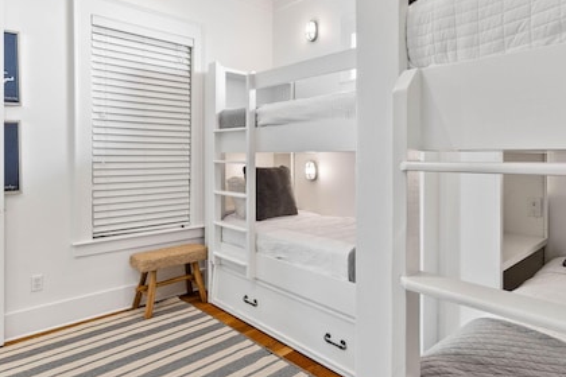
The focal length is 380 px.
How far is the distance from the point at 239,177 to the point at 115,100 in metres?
1.16

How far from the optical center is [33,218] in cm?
247

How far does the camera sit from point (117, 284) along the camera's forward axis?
112 inches

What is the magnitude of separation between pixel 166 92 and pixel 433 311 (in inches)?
95.0

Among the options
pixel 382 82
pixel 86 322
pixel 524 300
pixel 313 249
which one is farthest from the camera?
pixel 86 322

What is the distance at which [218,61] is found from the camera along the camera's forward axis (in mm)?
3286

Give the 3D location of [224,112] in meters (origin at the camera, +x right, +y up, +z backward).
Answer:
(-0.46, 0.60, -2.92)

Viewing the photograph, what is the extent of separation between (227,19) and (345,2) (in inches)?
41.7

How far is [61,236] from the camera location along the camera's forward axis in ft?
8.52

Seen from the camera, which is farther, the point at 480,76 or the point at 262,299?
the point at 262,299

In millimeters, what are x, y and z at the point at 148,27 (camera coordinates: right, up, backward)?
(-1024, 1237, -2824)

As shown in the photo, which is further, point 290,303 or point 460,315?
point 290,303

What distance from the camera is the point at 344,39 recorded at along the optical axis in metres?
3.00

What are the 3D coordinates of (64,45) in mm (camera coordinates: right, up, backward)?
(-1473, 973, -2505)

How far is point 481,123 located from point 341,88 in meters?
2.53

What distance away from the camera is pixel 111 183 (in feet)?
9.10

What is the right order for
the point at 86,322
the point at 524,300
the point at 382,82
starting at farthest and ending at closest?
1. the point at 86,322
2. the point at 382,82
3. the point at 524,300

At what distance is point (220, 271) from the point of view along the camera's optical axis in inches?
117

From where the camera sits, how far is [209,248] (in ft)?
10.1

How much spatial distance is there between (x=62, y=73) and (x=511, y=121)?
2.72 metres

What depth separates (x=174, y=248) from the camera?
2982 millimetres

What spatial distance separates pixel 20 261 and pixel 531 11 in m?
2.85

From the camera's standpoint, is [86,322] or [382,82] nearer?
[382,82]
